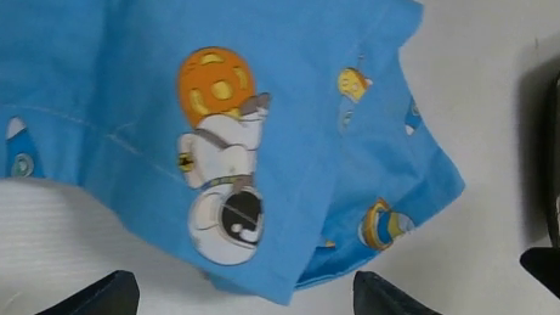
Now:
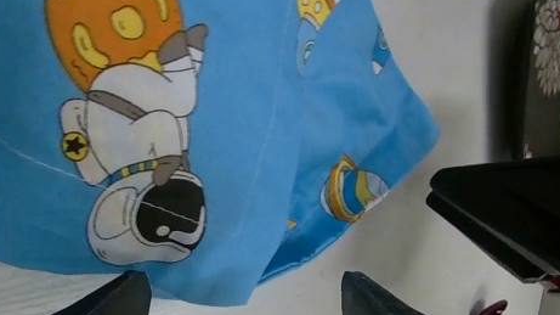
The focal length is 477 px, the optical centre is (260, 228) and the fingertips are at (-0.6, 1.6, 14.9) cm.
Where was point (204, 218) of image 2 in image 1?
[262, 222]
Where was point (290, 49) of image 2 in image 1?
[332, 116]
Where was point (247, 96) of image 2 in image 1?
[293, 142]
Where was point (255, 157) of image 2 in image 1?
[297, 186]
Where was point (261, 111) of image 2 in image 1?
[304, 155]
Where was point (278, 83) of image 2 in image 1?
[320, 136]
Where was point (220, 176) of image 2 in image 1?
[272, 195]
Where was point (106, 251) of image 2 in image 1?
[199, 239]
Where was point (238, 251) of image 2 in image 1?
[283, 251]
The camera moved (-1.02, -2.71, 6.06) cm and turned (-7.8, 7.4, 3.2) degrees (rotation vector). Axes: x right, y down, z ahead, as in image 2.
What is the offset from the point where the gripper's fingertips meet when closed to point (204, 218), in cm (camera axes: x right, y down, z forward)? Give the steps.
Match in image 1: (262, 222)
Lens distortion: small
Without the rotation = (262, 222) rotated by (7.8, -7.4, -3.2) degrees = (198, 158)
Parallax in y = 158 - 218 = -60 px
Pixels from centre = 158 - 228 = -70 px
Depth = (focal length * move down - pixels from centre * move ahead) / parallax = (477 * (-2.71) - (-70) * 6.06) / (-60) = (-1292.67 - (-424.2)) / (-60) = -868.47 / (-60) = 14.5 cm
Right of the camera = (x - centre x) * depth / focal length = (204 - 260) * 14.5 / 477 = -1.7 cm
Down from the camera = (y - centre y) * depth / focal length = (218 - 228) * 14.5 / 477 = -0.3 cm
Offset = (right, down, depth) - fingertips = (-1.7, -0.3, 14.5) - (-0.6, 1.6, 14.9) = (-1.1, -1.9, -0.4) cm
Between the fingers? maybe
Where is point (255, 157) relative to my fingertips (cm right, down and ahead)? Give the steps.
Match in image 1: (297, 186)
Lens distortion: small
Without the rotation = (297, 186) rotated by (7.8, -7.4, -3.2) degrees = (231, 119)
Parallax in y = 119 - 157 = -38 px
Pixels from centre = 119 - 228 = -109 px
Depth = (focal length * move down - pixels from centre * move ahead) / parallax = (477 * (-2.71) - (-109) * 6.06) / (-38) = (-1292.67 - (-660.54)) / (-38) = -632.13 / (-38) = 16.6 cm
Right of the camera = (x - centre x) * depth / focal length = (255 - 260) * 16.6 / 477 = -0.2 cm
Down from the camera = (y - centre y) * depth / focal length = (157 - 228) * 16.6 / 477 = -2.5 cm
Offset = (right, down, depth) - fingertips = (-0.2, -2.5, 16.6) - (-0.6, 1.6, 14.9) = (0.4, -4.1, 1.7) cm
Between the fingers? no
